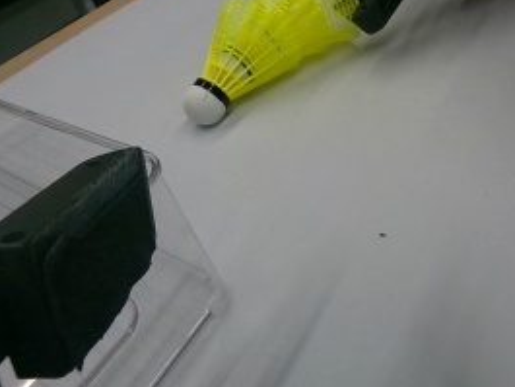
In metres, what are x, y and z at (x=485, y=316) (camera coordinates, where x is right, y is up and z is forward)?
(0.087, -0.047, 0.153)

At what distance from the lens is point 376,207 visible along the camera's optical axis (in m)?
0.203

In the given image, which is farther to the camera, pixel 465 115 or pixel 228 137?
pixel 228 137

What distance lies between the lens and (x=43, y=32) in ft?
5.651

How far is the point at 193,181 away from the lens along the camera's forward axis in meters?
0.253

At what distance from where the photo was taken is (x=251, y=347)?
173 millimetres

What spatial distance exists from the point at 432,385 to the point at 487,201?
9.1 centimetres

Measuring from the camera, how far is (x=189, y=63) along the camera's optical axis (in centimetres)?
35.7

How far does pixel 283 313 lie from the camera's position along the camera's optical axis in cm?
17.9

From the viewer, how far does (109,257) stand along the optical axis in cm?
8.3

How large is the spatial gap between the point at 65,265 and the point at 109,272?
0.040 feet

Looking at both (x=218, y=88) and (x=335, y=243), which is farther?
(x=218, y=88)

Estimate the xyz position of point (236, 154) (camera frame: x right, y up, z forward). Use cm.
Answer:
(-1.2, 2.4, 25.9)

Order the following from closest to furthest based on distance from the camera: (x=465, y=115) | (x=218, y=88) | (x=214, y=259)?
(x=214, y=259) → (x=465, y=115) → (x=218, y=88)

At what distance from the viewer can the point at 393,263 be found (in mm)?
180

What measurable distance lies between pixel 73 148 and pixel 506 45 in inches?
10.67

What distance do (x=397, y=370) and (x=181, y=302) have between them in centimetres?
9.8

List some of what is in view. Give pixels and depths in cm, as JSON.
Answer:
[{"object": "cork", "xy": [205, 106], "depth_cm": 27.1}, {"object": "shuttlecock", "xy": [277, 34], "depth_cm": 27.2}]
